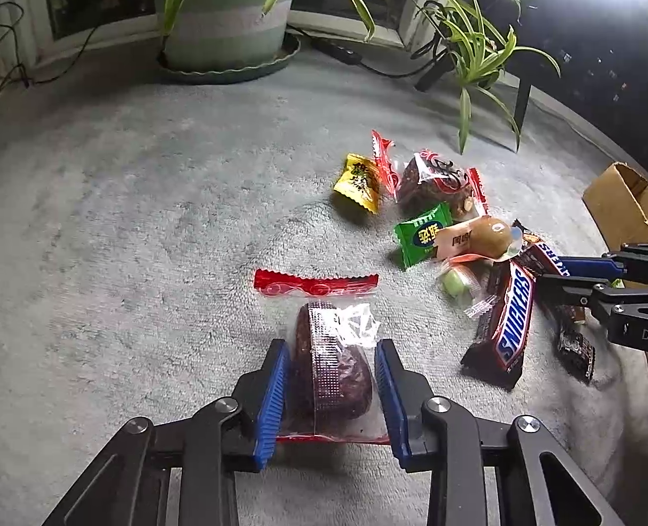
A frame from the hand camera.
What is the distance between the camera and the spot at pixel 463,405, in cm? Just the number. 13.1
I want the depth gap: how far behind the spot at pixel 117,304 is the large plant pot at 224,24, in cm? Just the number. 5.5
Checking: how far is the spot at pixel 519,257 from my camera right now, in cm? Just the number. 16.1
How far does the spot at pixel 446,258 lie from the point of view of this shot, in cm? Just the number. 16.9
